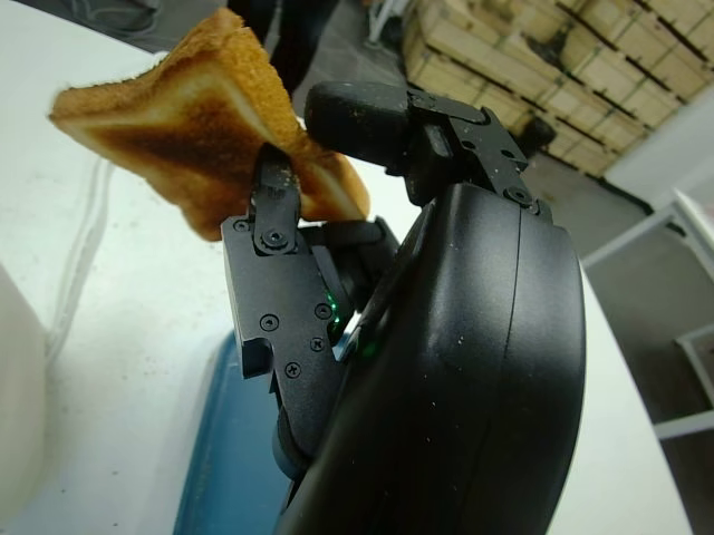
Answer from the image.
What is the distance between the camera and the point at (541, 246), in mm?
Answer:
73
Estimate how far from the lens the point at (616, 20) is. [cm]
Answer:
232
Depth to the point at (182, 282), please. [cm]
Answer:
25
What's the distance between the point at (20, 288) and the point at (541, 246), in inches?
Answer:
11
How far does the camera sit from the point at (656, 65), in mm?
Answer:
2473
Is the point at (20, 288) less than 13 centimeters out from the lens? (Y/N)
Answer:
N
